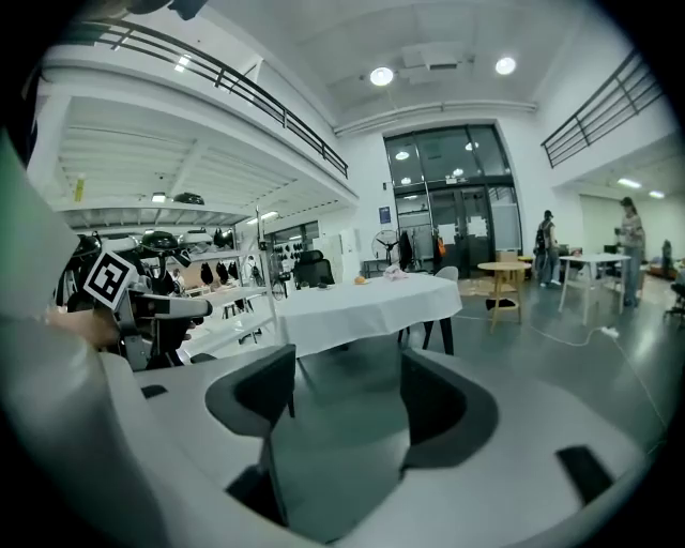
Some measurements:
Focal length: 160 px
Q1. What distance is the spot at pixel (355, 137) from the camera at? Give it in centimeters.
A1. 419.8 centimeters.

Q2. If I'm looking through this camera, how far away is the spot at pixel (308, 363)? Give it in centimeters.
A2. 144.0 centimeters.

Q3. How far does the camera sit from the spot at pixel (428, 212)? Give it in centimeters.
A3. 392.3 centimeters.

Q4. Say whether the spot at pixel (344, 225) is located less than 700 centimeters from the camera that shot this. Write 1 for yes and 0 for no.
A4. 1

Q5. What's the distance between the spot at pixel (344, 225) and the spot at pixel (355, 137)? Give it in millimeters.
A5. 2892 millimeters.

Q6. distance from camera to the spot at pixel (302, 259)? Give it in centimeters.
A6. 200.9 centimeters.

